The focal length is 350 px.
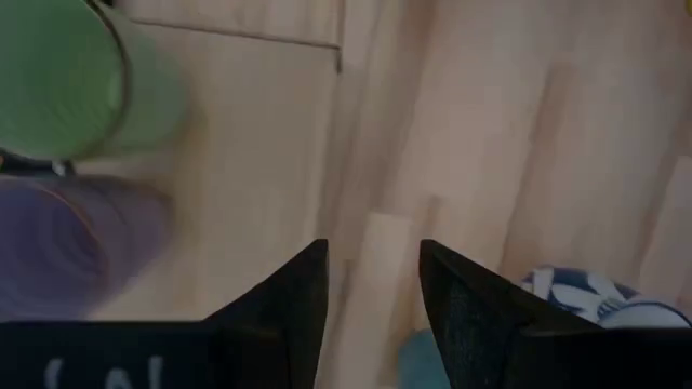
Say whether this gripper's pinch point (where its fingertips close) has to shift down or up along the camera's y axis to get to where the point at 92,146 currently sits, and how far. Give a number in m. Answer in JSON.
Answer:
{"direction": "up", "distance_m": 0.043}

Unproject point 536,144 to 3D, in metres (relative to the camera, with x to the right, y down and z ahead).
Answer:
(0.173, -0.049, 0.320)

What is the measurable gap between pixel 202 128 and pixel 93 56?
0.351ft

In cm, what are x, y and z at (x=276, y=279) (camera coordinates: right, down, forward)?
(-1.6, 1.8, 7.8)

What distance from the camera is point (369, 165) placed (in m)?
0.318

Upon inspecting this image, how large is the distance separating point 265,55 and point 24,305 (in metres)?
0.206

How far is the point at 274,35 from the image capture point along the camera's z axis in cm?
29.8

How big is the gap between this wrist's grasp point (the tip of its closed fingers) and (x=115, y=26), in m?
0.158

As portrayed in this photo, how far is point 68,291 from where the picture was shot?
6.83 inches

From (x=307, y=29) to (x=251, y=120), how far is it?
0.325 ft

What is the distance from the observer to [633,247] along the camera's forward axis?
1.110 feet

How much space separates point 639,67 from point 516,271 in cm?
21.5

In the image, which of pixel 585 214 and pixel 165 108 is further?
pixel 585 214

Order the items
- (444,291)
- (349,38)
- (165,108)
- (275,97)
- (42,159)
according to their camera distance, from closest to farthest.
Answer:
(444,291) → (42,159) → (165,108) → (275,97) → (349,38)

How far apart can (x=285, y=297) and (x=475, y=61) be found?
30.2 centimetres

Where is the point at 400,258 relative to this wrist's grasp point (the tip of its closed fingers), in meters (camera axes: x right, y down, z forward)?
(0.040, 0.039, 0.224)

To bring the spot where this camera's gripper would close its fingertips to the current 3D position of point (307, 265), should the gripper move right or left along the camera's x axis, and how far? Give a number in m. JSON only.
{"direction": "left", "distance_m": 0.020}

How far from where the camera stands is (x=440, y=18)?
30.0 cm

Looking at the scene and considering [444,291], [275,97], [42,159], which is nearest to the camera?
[444,291]

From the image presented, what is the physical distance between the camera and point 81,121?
165 millimetres

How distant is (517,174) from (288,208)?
212mm

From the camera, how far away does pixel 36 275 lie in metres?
0.174

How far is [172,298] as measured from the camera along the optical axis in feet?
0.934

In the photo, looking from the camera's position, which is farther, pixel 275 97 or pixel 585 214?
pixel 585 214

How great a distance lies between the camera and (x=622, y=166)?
1.067 ft

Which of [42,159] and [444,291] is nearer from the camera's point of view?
[444,291]

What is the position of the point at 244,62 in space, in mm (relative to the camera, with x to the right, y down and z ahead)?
(-77, -101, 259)
